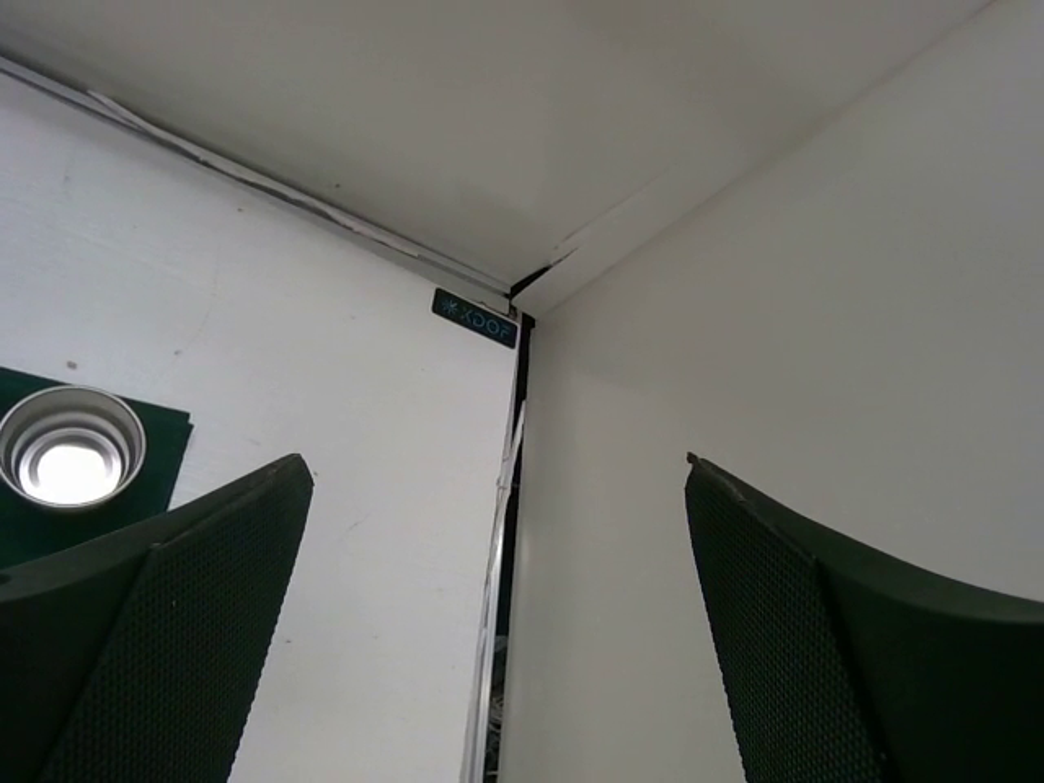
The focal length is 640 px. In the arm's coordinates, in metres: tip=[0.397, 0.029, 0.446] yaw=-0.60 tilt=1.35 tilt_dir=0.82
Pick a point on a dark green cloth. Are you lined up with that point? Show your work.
Dark green cloth: pixel (35, 530)
Going straight down, the gripper lands at: (192, 612)
Gap right in the image: about -0.109 m
Gap up in the image: about 0.046 m
Image right, in the arm's axes = (cos(yaw), sin(yaw)) = (cos(-0.60), sin(-0.60)) = (0.825, -0.565)
Image up, in the arm's axes = (-sin(yaw), cos(yaw)) = (0.565, 0.825)
Move = gap right * image right + gap up * image up = -0.109 * (0.825, -0.565) + 0.046 * (0.565, 0.825) = (-0.064, 0.100) m
New position = tip + move = (0.397, 0.029) + (-0.064, 0.100) = (0.333, 0.129) m
Distance to move = sqrt((-0.064)^2 + 0.100^2) = 0.119 m
Lined up (within 0.02 m)? 0.119 >= 0.02, so no
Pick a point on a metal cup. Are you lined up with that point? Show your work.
Metal cup: pixel (70, 439)
Going straight down, the gripper lands at: (192, 612)
Gap right in the image: about -0.105 m
Gap up in the image: about 0.112 m
Image right, in the arm's axes = (cos(yaw), sin(yaw)) = (cos(-0.60), sin(-0.60)) = (0.825, -0.565)
Image up, in the arm's axes = (-sin(yaw), cos(yaw)) = (0.565, 0.825)
Move = gap right * image right + gap up * image up = -0.105 * (0.825, -0.565) + 0.112 * (0.565, 0.825) = (-0.023, 0.152) m
New position = tip + move = (0.397, 0.029) + (-0.023, 0.152) = (0.374, 0.181) m
Distance to move = sqrt((-0.023)^2 + 0.152^2) = 0.154 m
Lined up (within 0.02 m)? 0.154 >= 0.02, so no
